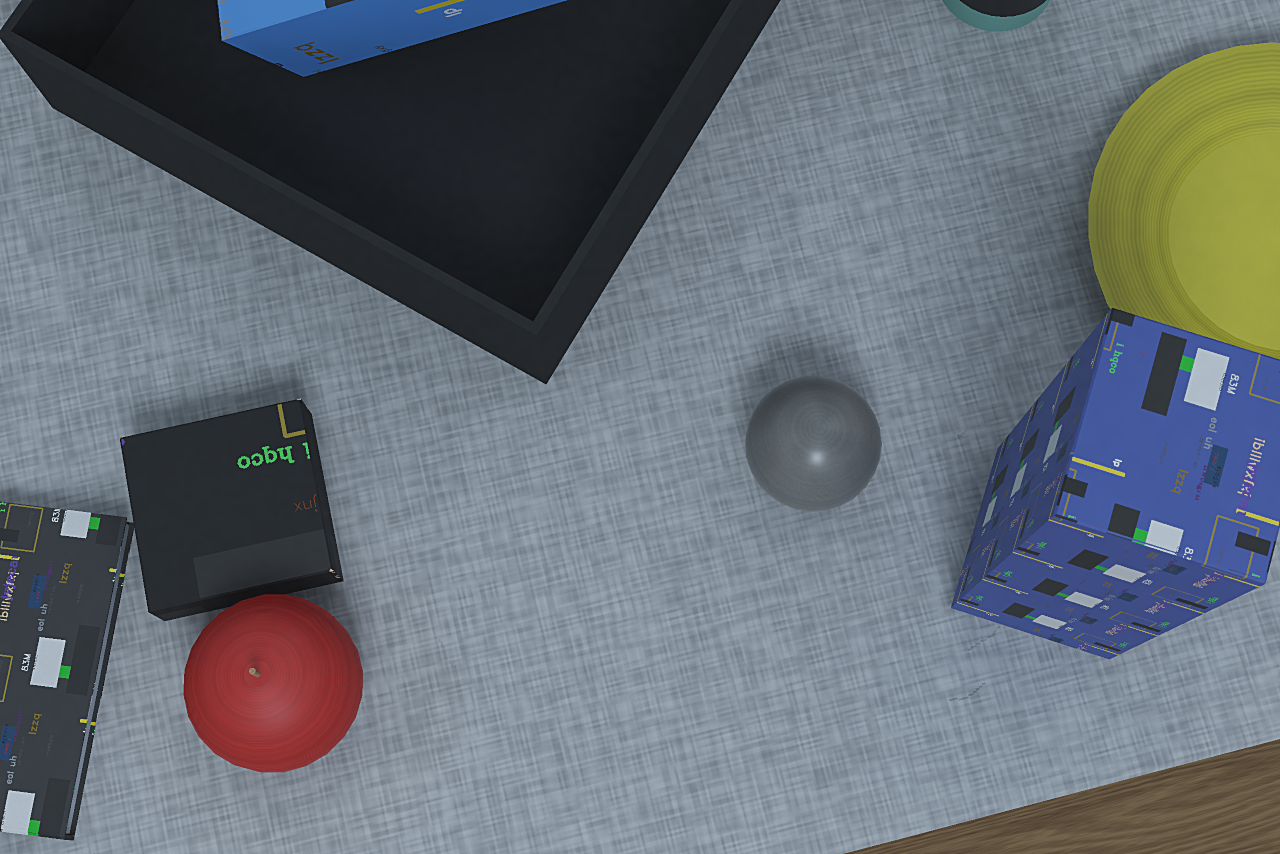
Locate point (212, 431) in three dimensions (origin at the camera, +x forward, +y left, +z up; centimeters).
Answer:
(77.7, 17.9, -0.2)

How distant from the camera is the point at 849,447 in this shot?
75.0 cm

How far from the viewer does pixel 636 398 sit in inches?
31.89

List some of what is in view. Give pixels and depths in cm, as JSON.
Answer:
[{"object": "ball", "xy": [813, 443], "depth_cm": 74.7}]

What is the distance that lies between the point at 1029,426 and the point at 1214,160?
0.639ft

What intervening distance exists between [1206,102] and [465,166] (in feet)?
1.09

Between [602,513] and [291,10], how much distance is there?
0.25 m

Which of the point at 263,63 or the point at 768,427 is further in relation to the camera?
the point at 263,63

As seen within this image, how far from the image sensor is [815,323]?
0.82 m

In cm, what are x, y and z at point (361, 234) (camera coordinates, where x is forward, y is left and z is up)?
(74.9, 11.2, 7.7)

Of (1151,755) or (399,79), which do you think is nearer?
(1151,755)

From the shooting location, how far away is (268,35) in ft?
2.55

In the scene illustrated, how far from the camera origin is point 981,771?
2.531 ft

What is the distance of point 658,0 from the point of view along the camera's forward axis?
852 mm

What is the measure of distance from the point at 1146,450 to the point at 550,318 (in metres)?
0.25

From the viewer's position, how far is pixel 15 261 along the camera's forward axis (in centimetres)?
82.5

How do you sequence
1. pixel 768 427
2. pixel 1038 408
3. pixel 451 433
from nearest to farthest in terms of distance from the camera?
pixel 1038 408 < pixel 768 427 < pixel 451 433

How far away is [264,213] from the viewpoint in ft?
2.64
